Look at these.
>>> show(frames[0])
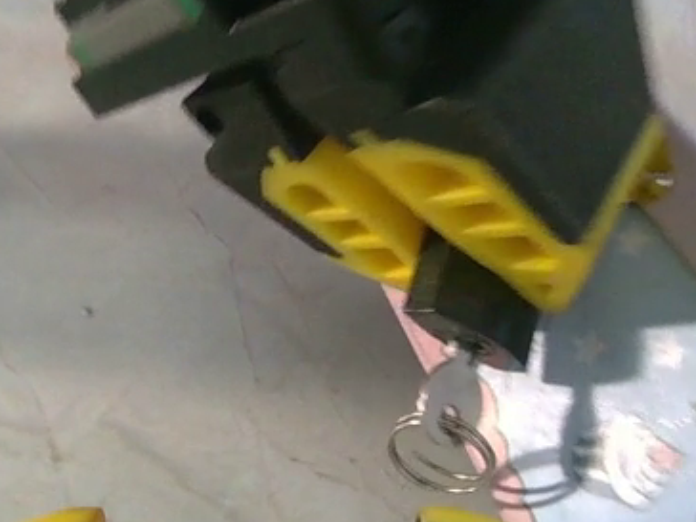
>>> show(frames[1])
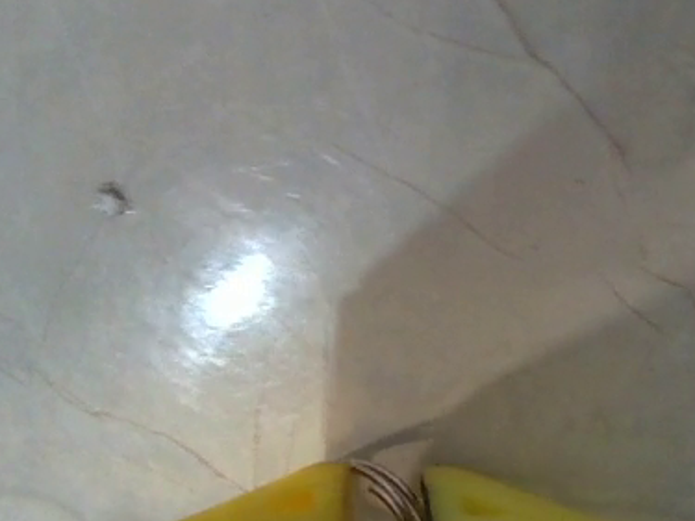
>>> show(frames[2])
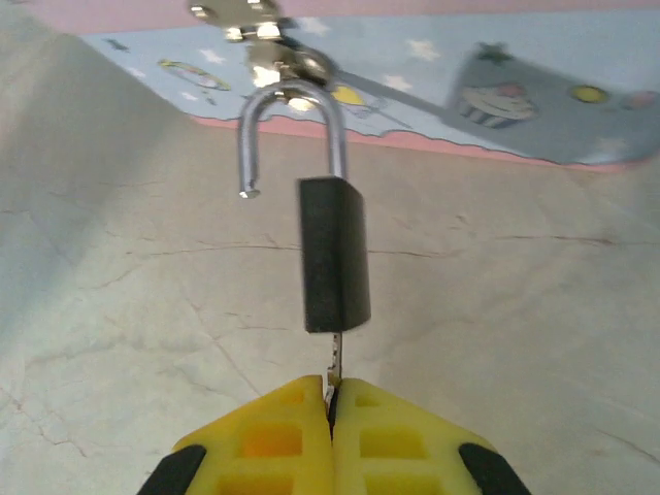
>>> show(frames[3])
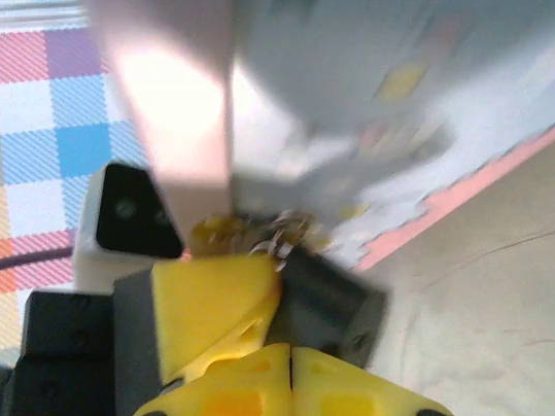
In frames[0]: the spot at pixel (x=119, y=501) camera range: 20.4 centimeters.
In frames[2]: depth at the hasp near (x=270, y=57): 9.3 centimeters.
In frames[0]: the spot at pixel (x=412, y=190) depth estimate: 12.3 centimeters.
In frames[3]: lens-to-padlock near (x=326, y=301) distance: 9.3 centimeters.
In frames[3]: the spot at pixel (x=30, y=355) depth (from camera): 13.4 centimeters.
